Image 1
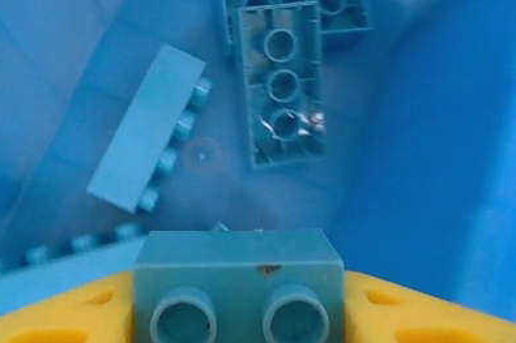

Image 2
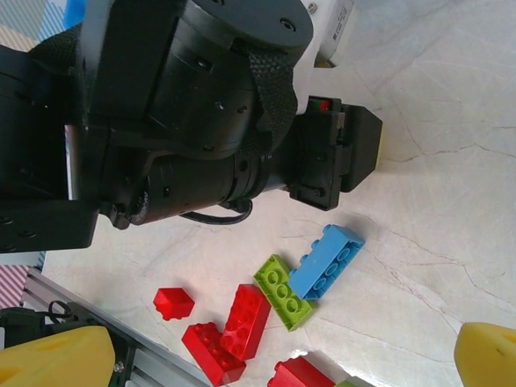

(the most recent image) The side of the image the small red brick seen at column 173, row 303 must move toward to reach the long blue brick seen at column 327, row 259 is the right.
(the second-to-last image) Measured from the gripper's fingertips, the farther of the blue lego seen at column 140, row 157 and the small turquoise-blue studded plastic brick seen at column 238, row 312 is the blue lego.
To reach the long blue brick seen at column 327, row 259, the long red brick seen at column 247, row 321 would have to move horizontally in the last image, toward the right.
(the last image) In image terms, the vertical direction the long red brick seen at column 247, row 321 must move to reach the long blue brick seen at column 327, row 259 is up.
